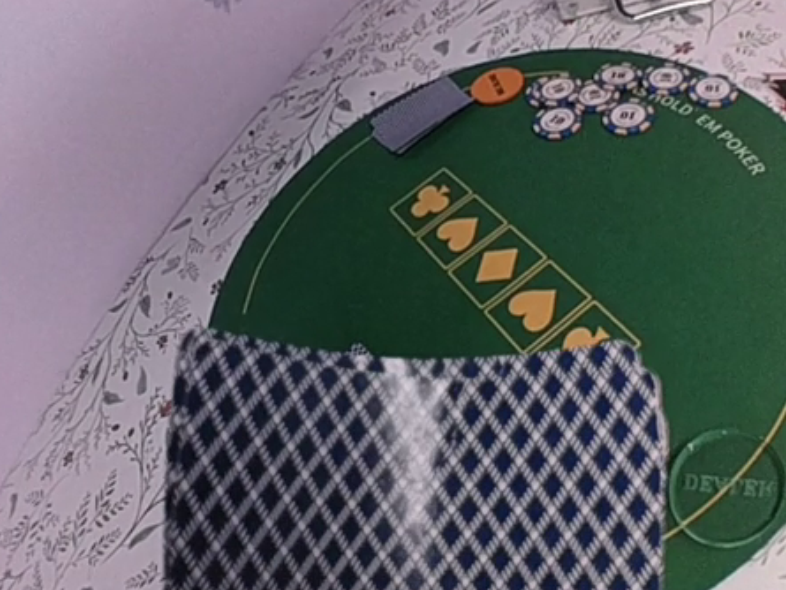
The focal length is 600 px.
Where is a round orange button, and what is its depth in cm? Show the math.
Position in the image: (498, 87)
Opposite edges: (475, 98), (523, 74)
Span in the image = √((523 − 475)² + (98 − 74)²) = 54 px
Real span ≈ 4.8 cm
Depth = focal length × real span ÷ span in the image = 600 × 4.8 ÷ 54 = 53.3 cm
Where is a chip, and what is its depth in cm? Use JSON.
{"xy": [631, 117], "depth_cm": 42.5}
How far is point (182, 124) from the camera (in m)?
0.590
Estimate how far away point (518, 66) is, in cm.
51.7
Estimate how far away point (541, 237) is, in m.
0.398
